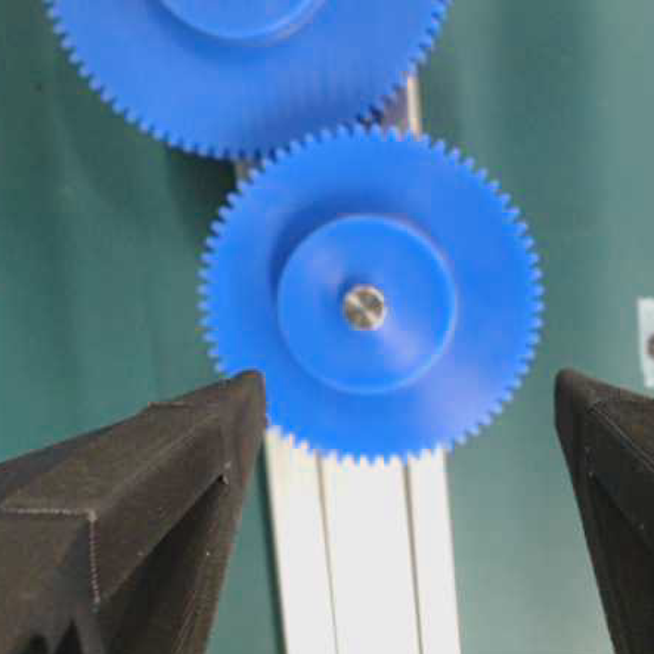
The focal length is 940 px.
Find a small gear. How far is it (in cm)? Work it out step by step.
Position in the image: (371, 273)
Edges: (254, 178), (497, 414)
Span in pixels = √((497 - 254)² + (414 - 178)²) = 339 px
Real span ≈ 9.9 cm
Distance from the camera = focal length · real span / span in pixels = 940 · 9.9 / 339 = 27.5 cm
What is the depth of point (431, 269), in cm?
26.7
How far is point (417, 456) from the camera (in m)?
0.287
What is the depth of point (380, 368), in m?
0.272
